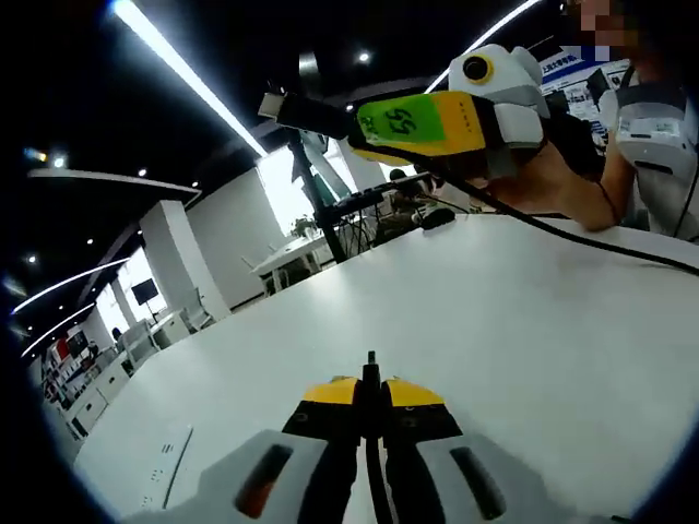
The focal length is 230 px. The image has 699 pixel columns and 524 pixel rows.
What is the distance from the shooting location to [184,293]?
3015mm

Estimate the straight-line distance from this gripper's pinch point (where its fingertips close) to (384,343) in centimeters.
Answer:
8.4

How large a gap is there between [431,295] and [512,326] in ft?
0.364

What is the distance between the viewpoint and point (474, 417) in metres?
0.098

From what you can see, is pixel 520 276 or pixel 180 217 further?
pixel 180 217

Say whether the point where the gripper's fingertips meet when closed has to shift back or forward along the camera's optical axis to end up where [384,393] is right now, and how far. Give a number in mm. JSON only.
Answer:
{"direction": "back", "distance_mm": 30}

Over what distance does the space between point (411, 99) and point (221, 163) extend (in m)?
4.815

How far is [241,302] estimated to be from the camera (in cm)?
452.6

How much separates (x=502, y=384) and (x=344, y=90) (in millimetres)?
4174

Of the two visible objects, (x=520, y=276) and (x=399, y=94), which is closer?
(x=520, y=276)

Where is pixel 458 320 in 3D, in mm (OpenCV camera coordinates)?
(80, 46, 189)

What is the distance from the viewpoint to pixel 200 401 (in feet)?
0.660

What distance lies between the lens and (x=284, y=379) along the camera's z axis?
20.5 centimetres

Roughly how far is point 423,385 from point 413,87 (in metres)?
4.974

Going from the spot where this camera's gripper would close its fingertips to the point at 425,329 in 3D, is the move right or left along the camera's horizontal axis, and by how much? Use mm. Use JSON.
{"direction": "right", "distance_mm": 54}

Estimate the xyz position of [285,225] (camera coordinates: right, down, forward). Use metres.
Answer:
(-1.699, -0.887, 4.485)

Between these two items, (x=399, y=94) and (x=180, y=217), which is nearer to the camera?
(x=180, y=217)

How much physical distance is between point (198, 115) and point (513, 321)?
3.485 metres

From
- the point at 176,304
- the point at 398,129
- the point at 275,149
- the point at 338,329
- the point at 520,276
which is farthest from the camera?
the point at 275,149

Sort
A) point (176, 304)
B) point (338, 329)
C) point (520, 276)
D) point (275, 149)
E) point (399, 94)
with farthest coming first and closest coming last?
point (275, 149) → point (399, 94) → point (176, 304) → point (338, 329) → point (520, 276)

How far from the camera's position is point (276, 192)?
432.0 cm

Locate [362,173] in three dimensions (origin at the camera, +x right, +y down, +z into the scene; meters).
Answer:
(-0.124, -1.965, 4.465)

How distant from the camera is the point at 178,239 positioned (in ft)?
9.695

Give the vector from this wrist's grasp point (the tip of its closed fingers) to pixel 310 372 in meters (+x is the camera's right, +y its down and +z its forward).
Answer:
(-0.053, 0.050, 0.077)

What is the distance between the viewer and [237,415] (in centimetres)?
16.5

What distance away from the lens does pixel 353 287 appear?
0.385m

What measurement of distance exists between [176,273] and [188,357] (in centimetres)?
383.4
